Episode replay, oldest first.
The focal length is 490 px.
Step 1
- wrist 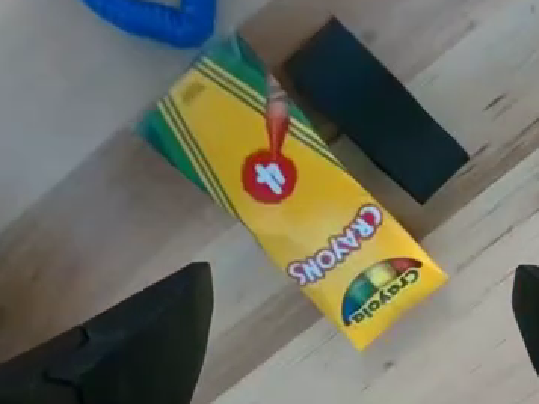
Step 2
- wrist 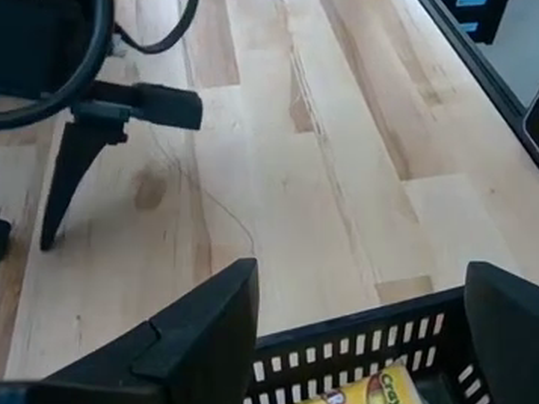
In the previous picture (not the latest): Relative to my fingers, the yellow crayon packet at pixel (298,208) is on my left.
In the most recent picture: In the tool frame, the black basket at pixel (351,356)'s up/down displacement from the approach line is 7 centimeters down.
